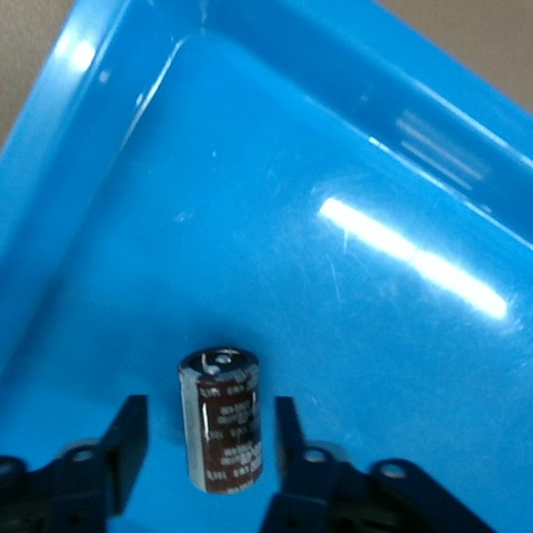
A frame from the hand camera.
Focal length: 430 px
the capacitor located at (217, 376) distance (gripper tips)	2.8cm
